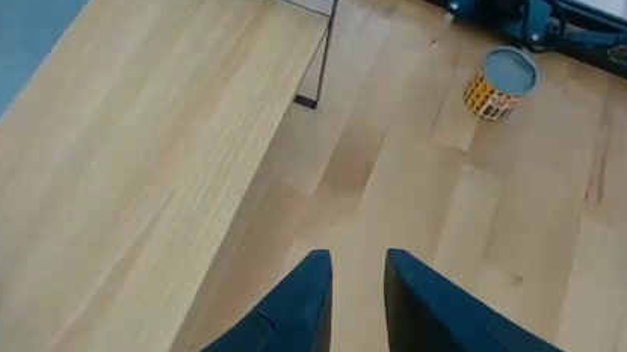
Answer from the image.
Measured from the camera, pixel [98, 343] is 31.1 cm away.
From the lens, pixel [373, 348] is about 46.8 cm away.
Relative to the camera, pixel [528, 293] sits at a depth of 50.4 cm.
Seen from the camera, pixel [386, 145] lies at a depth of 55.7 cm.
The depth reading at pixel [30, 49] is 153.3 cm.
